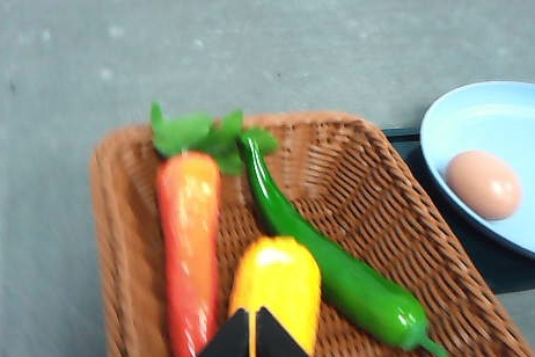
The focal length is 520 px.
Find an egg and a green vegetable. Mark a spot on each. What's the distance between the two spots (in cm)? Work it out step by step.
Egg: pixel (482, 180), depth ~ 39.2 cm
Green vegetable: pixel (374, 301), depth ~ 29.6 cm
Offset across the image ~ 12.3 cm
Depth offset = 39.2 - 29.6 = 9.6 cm
Straight-line distance = sqrt(offset across the image**2 + depth offset**2) = sqrt(12.3**2 + 9.6**2) = 15.6 cm
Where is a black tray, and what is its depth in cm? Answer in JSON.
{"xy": [507, 270], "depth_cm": 37.7}
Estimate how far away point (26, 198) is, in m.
0.374
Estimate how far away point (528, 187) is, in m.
0.440
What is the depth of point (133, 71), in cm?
49.2
